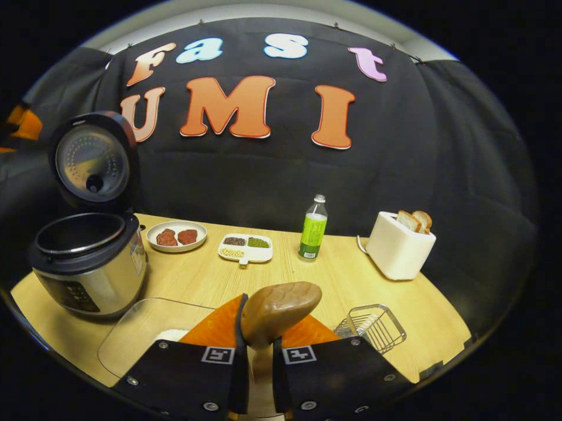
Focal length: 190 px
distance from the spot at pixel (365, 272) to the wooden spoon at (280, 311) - 50.8 centimeters
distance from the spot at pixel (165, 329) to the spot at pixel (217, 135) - 71.8 centimeters
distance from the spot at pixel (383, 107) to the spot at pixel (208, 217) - 96.8 centimeters
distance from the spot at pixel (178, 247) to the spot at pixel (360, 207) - 71.0 centimeters
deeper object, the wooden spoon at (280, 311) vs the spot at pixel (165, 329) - the spot at pixel (165, 329)
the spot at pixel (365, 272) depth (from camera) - 48.8 centimeters
